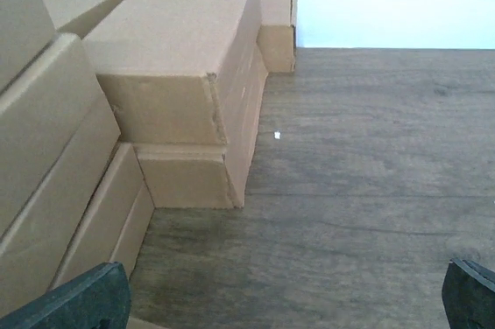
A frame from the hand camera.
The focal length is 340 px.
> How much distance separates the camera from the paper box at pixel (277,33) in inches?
13.5
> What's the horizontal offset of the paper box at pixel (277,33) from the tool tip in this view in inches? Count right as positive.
-0.3
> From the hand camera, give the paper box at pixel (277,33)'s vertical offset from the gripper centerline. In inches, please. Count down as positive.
-1.6
